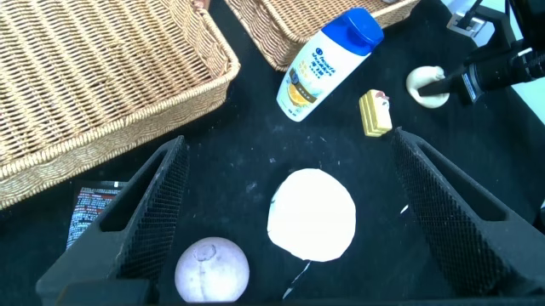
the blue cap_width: 45 mm
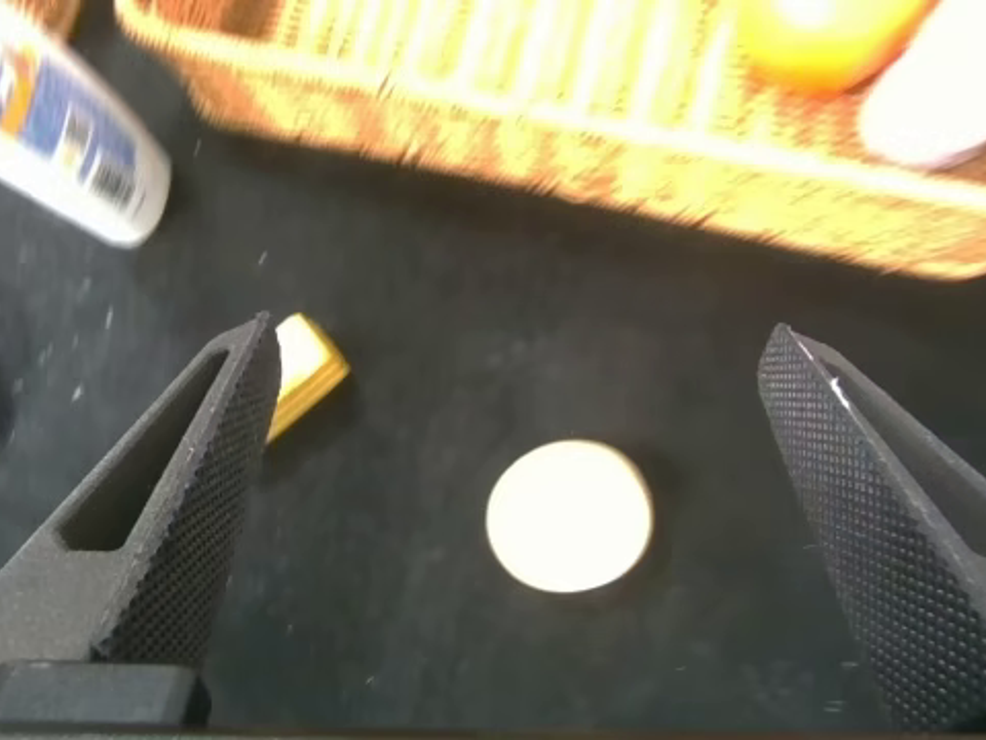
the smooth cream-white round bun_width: 64 mm
